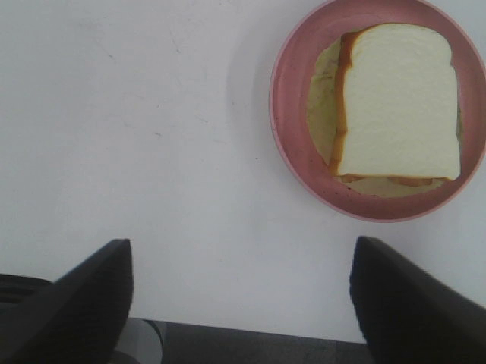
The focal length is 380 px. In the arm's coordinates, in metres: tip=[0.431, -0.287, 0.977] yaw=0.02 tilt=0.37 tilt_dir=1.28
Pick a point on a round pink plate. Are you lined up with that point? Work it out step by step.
Round pink plate: pixel (292, 114)
Going straight down, the gripper lands at: (206, 198)
Offset right in the picture ≈ 0.080 m
Offset up in the picture ≈ 0.079 m
Picture right, in the arm's axes = (cos(yaw), sin(yaw)) = (cos(0.02), sin(0.02)) = (1.000, 0.020)
Picture up, in the arm's axes = (-sin(yaw), cos(yaw)) = (-0.020, 1.000)
Move = offset right · picture right + offset up · picture up = 0.080 · (1.000, 0.020) + 0.079 · (-0.020, 1.000) = (0.078, 0.081) m
New position = tip + move = (0.431, -0.287) + (0.078, 0.081) = (0.509, -0.206) m
Distance to move = √(0.078² + 0.081²) = 0.112 m
Lined up (within 0.02 m)? 0.112 ≥ 0.02, so no
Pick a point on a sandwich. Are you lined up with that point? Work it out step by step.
Sandwich: pixel (397, 101)
Going straight down, the gripper lands at: (206, 198)
Offset right in the picture ≈ 0.161 m
Offset up in the picture ≈ 0.087 m
Picture right, in the arm's axes = (cos(yaw), sin(yaw)) = (cos(0.02), sin(0.02)) = (1.000, 0.020)
Picture up, in the arm's axes = (-sin(yaw), cos(yaw)) = (-0.020, 1.000)
Move = offset right · picture right + offset up · picture up = 0.161 · (1.000, 0.020) + 0.087 · (-0.020, 1.000) = (0.159, 0.090) m
New position = tip + move = (0.431, -0.287) + (0.159, 0.090) = (0.590, -0.197) m
Distance to move = √(0.159² + 0.090²) = 0.183 m
Lined up (within 0.02 m)? 0.183 ≥ 0.02, so no
